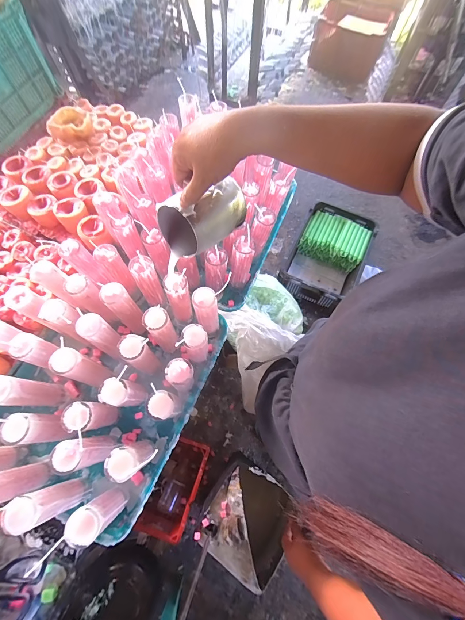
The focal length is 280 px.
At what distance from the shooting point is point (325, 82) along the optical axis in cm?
202.0

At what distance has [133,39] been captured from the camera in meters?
1.712

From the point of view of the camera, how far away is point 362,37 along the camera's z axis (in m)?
1.840

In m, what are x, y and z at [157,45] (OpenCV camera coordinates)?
(-0.505, -1.783, 1.868)

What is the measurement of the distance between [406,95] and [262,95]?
806mm

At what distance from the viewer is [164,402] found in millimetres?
407

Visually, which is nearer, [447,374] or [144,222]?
[447,374]

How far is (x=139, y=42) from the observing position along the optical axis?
174.9 centimetres

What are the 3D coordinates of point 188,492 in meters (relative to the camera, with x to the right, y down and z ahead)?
(-0.179, 0.739, 1.127)

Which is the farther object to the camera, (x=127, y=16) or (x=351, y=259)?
(x=127, y=16)

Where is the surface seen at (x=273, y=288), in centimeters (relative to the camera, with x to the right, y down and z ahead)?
(17.5, -9.1, 117.9)

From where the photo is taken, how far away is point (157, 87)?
194.5 cm

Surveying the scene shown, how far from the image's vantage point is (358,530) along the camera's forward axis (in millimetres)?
175

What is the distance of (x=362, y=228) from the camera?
4.564ft

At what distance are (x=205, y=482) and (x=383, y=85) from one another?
7.841ft

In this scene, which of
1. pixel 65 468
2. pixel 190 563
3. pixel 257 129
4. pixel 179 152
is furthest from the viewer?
pixel 190 563

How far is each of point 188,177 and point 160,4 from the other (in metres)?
2.309

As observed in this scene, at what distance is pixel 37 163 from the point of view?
0.703 metres

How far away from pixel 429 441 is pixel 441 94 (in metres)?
1.997

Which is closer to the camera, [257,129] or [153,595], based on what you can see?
[257,129]

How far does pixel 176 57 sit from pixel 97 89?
705mm

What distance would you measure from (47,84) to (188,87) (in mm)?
1347

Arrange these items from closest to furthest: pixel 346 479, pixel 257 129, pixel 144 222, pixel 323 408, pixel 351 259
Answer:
pixel 346 479 → pixel 323 408 → pixel 257 129 → pixel 144 222 → pixel 351 259
